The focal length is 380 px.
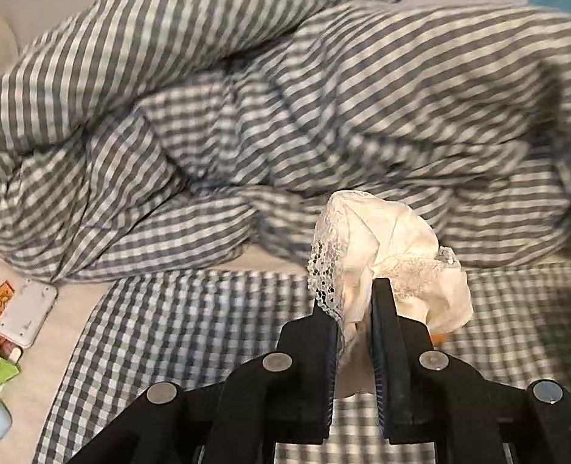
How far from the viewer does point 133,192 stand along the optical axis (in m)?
0.448

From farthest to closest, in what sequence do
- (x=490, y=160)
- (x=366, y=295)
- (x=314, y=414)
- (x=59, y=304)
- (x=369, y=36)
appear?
1. (x=59, y=304)
2. (x=490, y=160)
3. (x=369, y=36)
4. (x=366, y=295)
5. (x=314, y=414)

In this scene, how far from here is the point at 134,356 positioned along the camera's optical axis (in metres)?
0.395

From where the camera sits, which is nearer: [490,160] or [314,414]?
[314,414]

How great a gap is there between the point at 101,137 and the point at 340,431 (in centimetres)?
41.0

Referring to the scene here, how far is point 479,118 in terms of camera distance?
1.170ft

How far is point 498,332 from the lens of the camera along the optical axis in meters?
0.379

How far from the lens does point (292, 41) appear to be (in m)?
0.415

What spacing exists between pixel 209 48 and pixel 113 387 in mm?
385

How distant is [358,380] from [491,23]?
356 mm

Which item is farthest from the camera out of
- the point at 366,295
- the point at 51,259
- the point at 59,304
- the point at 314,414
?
the point at 59,304

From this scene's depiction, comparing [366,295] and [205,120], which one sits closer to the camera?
[366,295]

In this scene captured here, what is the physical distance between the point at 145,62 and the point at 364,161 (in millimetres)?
259

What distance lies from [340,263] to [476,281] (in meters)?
0.388

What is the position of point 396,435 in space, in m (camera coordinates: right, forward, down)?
(0.020, 0.064, 0.041)

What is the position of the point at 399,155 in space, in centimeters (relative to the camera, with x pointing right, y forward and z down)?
(12.4, 39.1, -8.3)

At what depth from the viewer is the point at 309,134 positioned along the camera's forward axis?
41.4cm

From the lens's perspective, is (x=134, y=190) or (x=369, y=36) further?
(x=134, y=190)

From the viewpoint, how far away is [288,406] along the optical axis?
74 millimetres

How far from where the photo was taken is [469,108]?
0.349 meters

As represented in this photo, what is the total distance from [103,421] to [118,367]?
70mm

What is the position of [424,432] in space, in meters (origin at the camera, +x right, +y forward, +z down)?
(0.025, 0.063, 0.041)

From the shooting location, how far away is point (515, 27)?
0.281 meters
